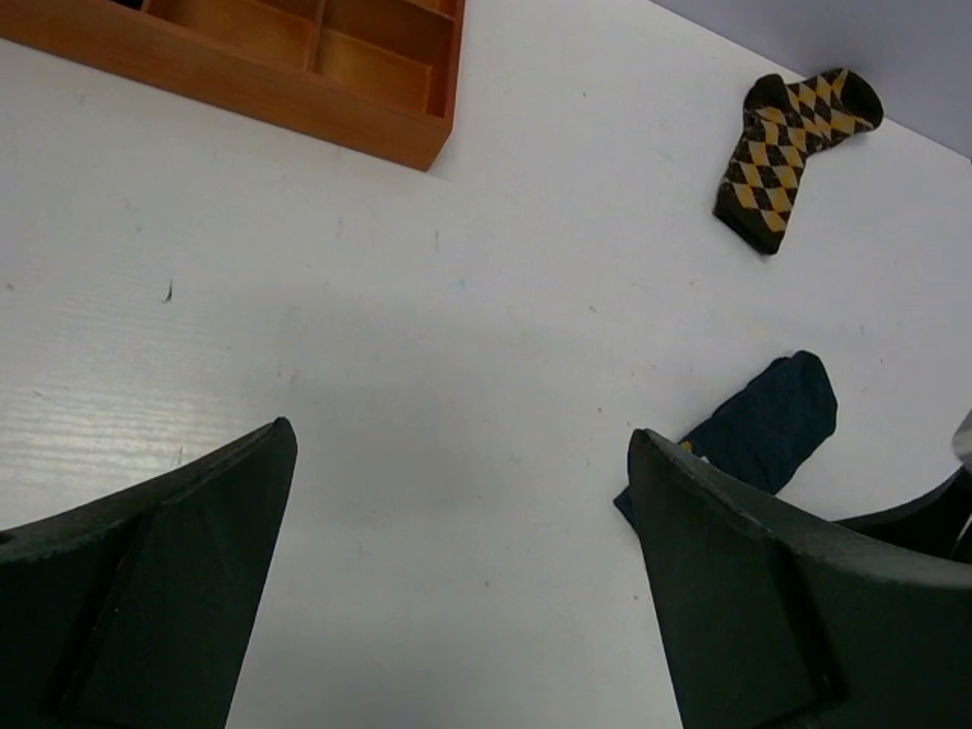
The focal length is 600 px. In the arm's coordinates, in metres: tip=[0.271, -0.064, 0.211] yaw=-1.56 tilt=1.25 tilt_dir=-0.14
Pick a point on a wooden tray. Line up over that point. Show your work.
Wooden tray: pixel (359, 75)
Spot straight below the gripper: (314, 510)
Gap right in the image ≈ -0.005 m, ignoring height (the point only appears right of the landing spot because of the viewpoint)
Gap up in the image ≈ 0.289 m
Image right, in the arm's axes = (cos(yaw), sin(yaw)) = (cos(-1.56), sin(-1.56)) = (0.011, -1.000)
Image up, in the arm's axes = (-sin(yaw), cos(yaw)) = (1.000, 0.011)
Move = gap right × image right + gap up × image up = -0.005 × (0.011, -1.000) + 0.289 × (1.000, 0.011) = (0.289, 0.008) m
New position = tip + move = (0.271, -0.064) + (0.289, 0.008) = (0.560, -0.056) m
Distance to move = √(0.289² + 0.008²) = 0.289 m
Already lined up (within 0.02 m)? 0.289 ≥ 0.02, so no
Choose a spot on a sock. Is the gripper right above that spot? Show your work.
Sock: pixel (770, 426)
Spot straight below the gripper: (314, 510)
Gap right in the image ≈ 0.339 m
Gap up in the image ≈ 0.083 m
Image right, in the arm's axes = (cos(yaw), sin(yaw)) = (cos(-1.56), sin(-1.56)) = (0.011, -1.000)
Image up, in the arm's axes = (-sin(yaw), cos(yaw)) = (1.000, 0.011)
Move = gap right × image right + gap up × image up = 0.339 × (0.011, -1.000) + 0.083 × (1.000, 0.011) = (0.087, -0.338) m
New position = tip + move = (0.271, -0.064) + (0.087, -0.338) = (0.358, -0.402) m
Distance to move = √(0.087² + (-0.338)²) = 0.349 m
Lined up (within 0.02 m)? 0.349 ≥ 0.02, so no
